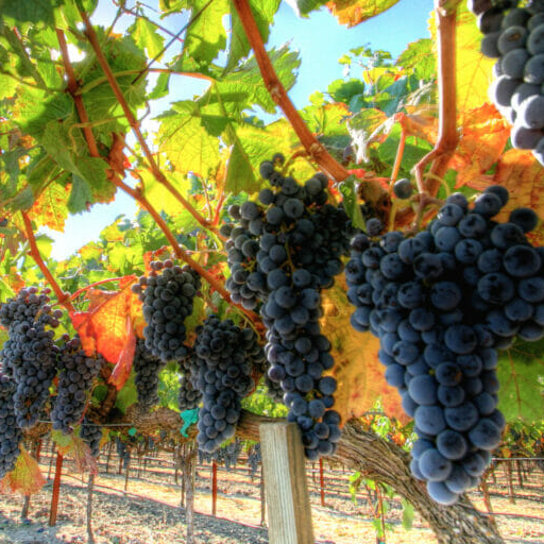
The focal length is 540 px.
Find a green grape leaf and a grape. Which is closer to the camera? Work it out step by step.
Green grape leaf: at (543, 376), depth ≈ 36.6 cm
Grape: at (454, 321), depth ≈ 28.1 cm
Comparison: 28.1 < 36.6
Closer to the camera: grape
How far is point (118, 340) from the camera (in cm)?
67.9
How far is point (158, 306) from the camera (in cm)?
56.6
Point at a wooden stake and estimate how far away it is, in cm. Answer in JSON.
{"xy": [55, 492], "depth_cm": 307.7}
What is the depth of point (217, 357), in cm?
54.0
